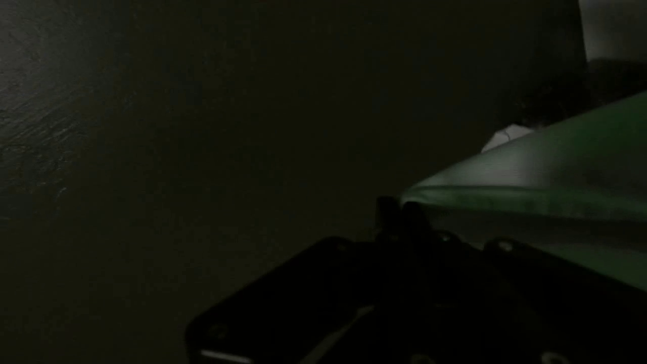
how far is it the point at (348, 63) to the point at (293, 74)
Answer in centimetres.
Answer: ~6.4 cm
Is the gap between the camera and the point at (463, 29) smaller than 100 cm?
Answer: Yes
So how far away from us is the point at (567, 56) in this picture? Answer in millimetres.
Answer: ~496 mm
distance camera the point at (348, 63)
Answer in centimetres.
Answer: ~41.7 cm
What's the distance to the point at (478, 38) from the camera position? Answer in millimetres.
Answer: ~455 mm
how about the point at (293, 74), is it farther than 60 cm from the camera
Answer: No
